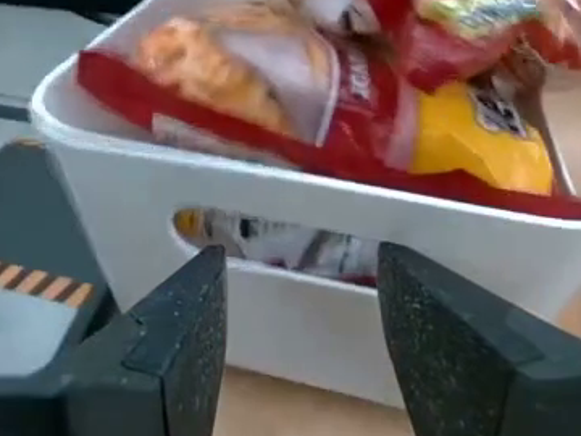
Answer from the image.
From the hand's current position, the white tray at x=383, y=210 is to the right.
